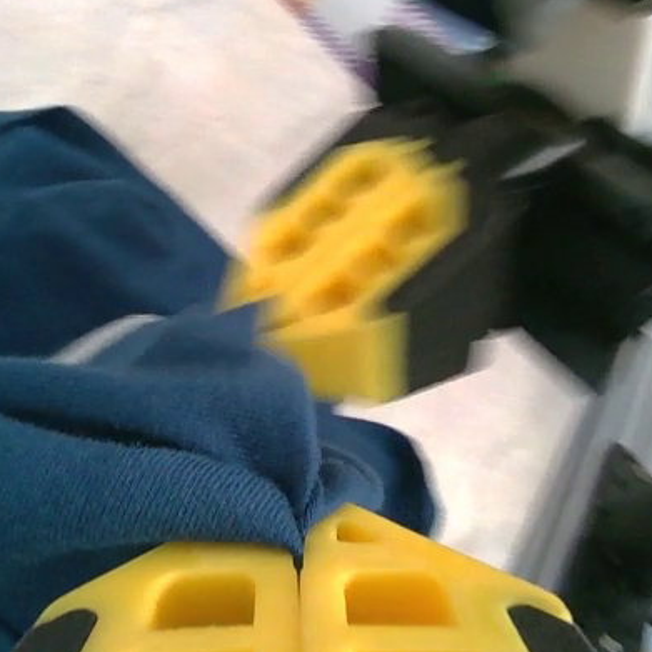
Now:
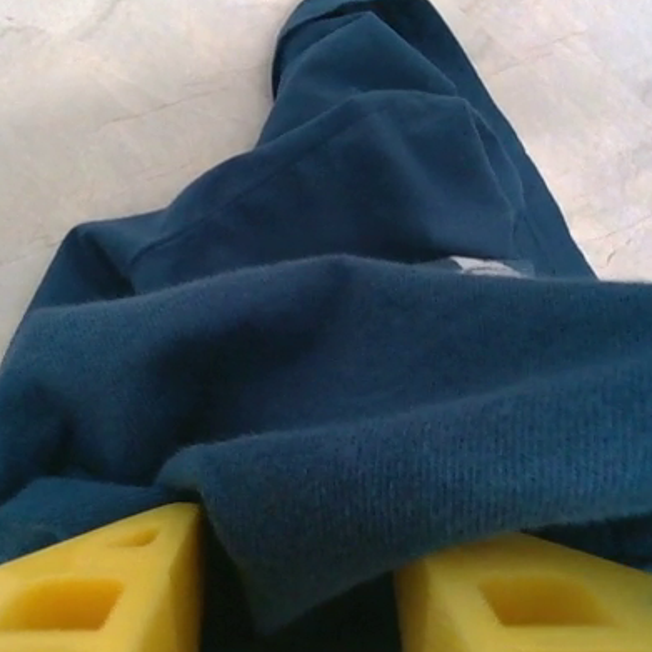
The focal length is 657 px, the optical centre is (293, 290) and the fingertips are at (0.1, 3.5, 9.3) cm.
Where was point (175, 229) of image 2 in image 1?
out of view
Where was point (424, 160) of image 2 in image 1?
[103, 233]
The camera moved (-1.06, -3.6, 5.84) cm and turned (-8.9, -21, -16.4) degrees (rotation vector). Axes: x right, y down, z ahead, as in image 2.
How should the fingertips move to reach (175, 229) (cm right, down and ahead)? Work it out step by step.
Same point in image 1: out of view, so can't triangulate
Depth by eye: about 25.4 cm
Right of the camera = (x - centre x) * depth / focal length = (175 - 293) * 25.4 / 657 = -4.6 cm
Down from the camera = (y - centre y) * depth / focal length = (229 - 290) * 25.4 / 657 = -2.4 cm
Offset = (right, down, depth) - fingertips = (-4.6, -2.4, 25.4) - (0.1, 3.5, 9.3) = (-4.7, -5.9, 16.1) cm
If I closed now, would that point be between the fingertips? no
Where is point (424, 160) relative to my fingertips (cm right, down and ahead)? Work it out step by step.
Same point in image 1: (103, 233)
Lens distortion: small
Without the rotation = (103, 233) rotated by (8.9, 21, 16.4) degrees = (383, 114)
Parallax in y = 114 - 160 = -46 px
Pixels from centre = 114 - 290 = -176 px
Depth = (focal length * move down - pixels from centre * move ahead) / parallax = (657 * (-3.6) - (-176) * 5.84) / (-46) = (-2365.2 - (-1027.84)) / (-46) = -1337.36 / (-46) = 29.1 cm
Right of the camera = (x - centre x) * depth / focal length = (424 - 293) * 29.1 / 657 = 5.8 cm
Down from the camera = (y - centre y) * depth / focal length = (160 - 290) * 29.1 / 657 = -5.8 cm
Offset = (right, down, depth) - fingertips = (5.8, -5.8, 29.1) - (0.1, 3.5, 9.3) = (5.7, -9.3, 19.8) cm
If I closed now, would that point be between the fingertips? no
